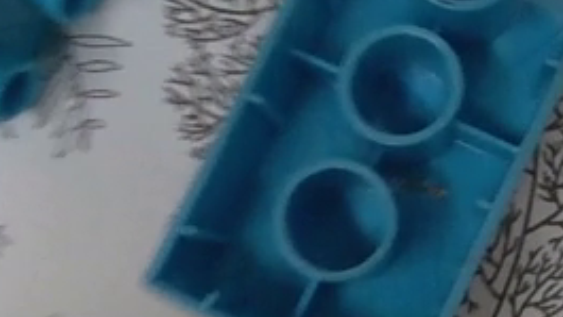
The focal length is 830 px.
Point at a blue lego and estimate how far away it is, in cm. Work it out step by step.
Pixel: (351, 192)
Opposite edges: (280, 15), (537, 142)
Apparent span = sqrt((537 - 280)^2 + (142 - 15)^2) = 287 px
True span: about 3.1 cm
Distance = focal length * true span / apparent span = 830 * 3.1 / 287 = 9.0 cm
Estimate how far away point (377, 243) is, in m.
0.100
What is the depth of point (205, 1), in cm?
11.7
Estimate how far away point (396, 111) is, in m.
0.098
